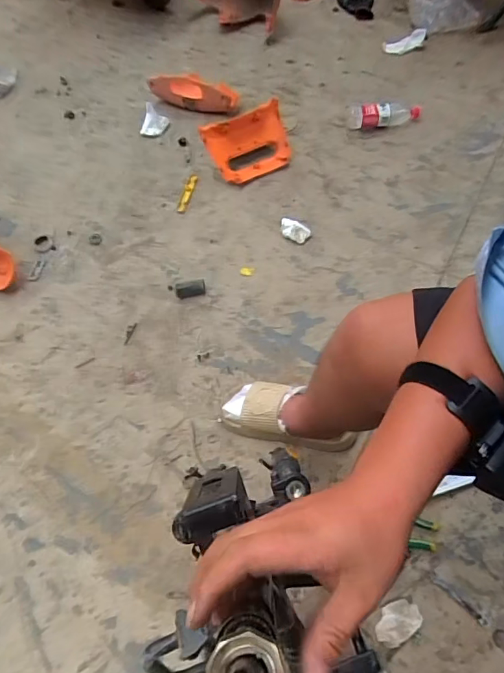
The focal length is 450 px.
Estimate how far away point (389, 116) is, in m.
1.367
